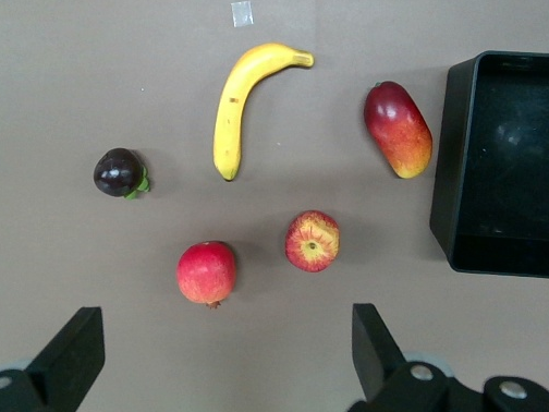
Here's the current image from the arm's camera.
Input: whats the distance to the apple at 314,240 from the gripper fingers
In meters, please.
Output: The gap is 0.354 m.
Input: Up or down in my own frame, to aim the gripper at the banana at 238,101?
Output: Shift up.
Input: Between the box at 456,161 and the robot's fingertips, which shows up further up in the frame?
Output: The box at 456,161 is further up in the frame.
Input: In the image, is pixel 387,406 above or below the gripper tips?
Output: Pixel 387,406 appears below the gripper tips in the image.
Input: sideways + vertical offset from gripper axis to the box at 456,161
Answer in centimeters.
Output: The gripper should go 23.1 cm to the right and 2.8 cm up.
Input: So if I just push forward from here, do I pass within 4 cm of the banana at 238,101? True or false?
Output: False
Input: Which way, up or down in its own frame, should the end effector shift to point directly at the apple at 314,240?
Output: Move down.
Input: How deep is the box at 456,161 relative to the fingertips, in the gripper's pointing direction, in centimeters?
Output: 30.5 cm in the pointing direction.
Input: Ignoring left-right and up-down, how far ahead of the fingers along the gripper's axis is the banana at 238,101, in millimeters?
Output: I'd say 360 mm.
